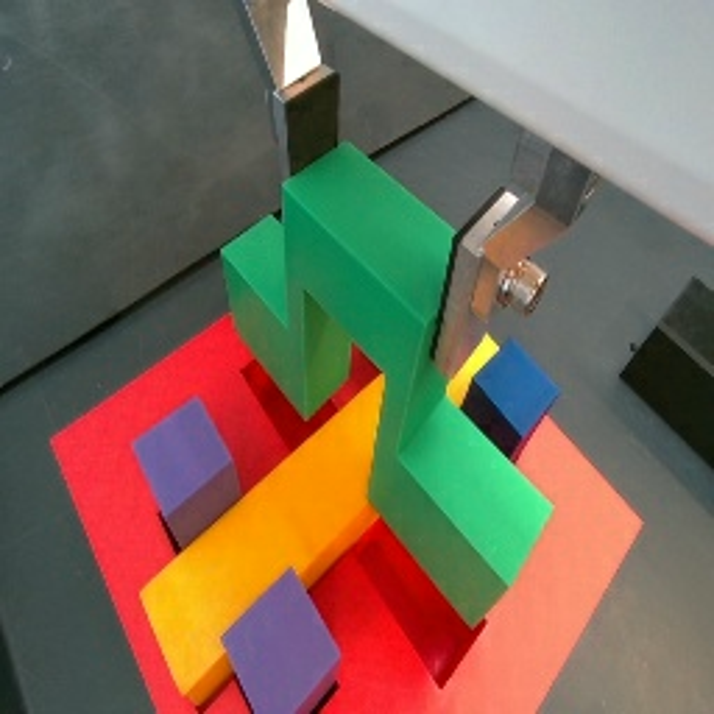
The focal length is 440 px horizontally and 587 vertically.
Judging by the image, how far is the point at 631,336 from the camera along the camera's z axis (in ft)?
1.208

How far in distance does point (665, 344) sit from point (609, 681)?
17.7cm

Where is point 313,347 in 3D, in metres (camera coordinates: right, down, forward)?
(-0.015, -0.004, 0.194)

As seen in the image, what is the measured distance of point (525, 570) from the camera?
0.220 m

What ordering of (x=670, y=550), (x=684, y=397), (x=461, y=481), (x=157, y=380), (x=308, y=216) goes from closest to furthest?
(x=308, y=216), (x=461, y=481), (x=157, y=380), (x=670, y=550), (x=684, y=397)

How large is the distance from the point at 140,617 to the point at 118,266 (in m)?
0.210

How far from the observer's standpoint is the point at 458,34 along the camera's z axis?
0.071 m

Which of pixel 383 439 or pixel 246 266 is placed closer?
pixel 383 439

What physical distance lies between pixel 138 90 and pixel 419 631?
1.122 ft

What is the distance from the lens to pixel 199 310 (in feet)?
1.138

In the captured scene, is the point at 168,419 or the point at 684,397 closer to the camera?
the point at 168,419

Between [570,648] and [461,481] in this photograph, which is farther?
[570,648]

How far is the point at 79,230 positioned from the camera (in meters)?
0.315

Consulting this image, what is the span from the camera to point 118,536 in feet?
0.694

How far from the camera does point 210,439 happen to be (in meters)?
0.180

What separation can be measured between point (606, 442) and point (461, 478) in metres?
0.212

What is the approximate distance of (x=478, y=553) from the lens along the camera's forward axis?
154mm

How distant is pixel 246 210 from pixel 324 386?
0.686 ft

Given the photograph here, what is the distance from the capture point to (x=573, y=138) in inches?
2.52

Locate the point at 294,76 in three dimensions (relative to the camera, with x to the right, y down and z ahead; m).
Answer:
(-0.018, -0.069, 0.142)

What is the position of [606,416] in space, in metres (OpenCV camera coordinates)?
(0.196, 0.033, 0.330)

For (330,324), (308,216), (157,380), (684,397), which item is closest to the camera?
(308,216)

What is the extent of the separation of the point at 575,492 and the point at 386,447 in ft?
0.438
